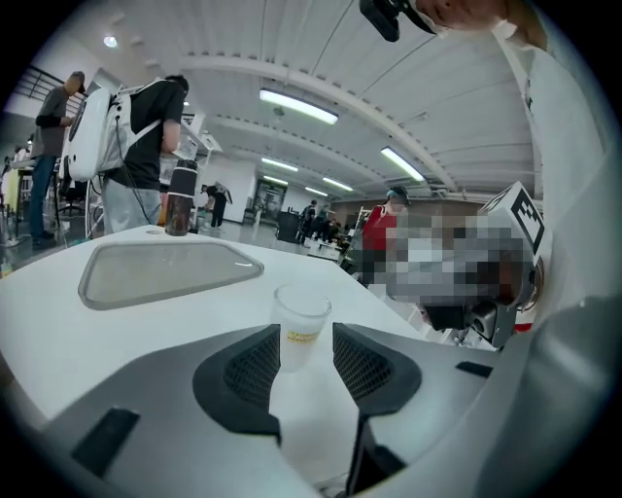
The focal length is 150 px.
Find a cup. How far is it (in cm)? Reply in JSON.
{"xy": [300, 323], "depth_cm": 11.2}
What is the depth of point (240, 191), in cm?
505.4
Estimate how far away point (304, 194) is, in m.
4.723
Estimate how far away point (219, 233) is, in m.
3.552
